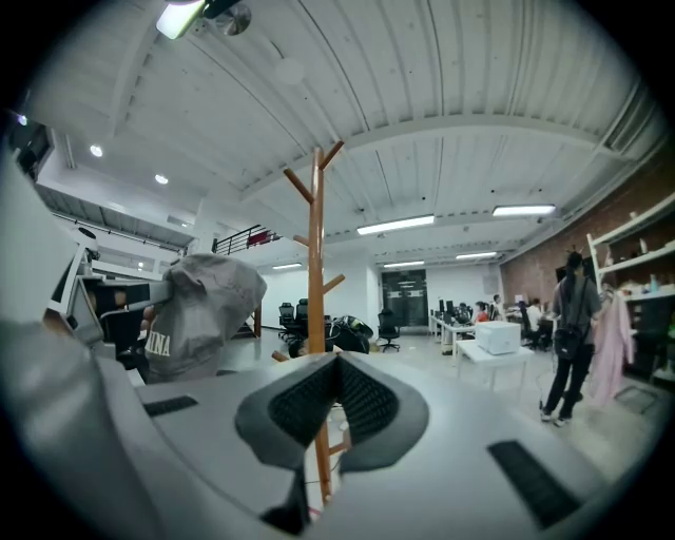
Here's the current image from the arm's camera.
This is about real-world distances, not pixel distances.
Point column 388, row 312 is how far from point column 404, row 168?
I'd say 12.0 feet.
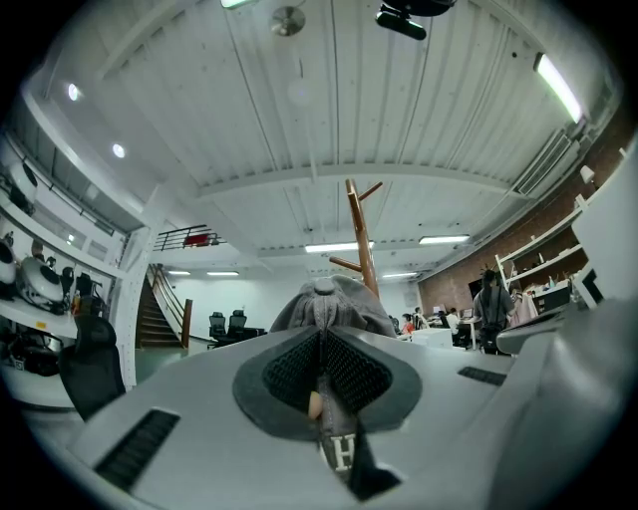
Point column 345, row 168 is how far from point column 408, row 331?
I'd say 11.4 feet.
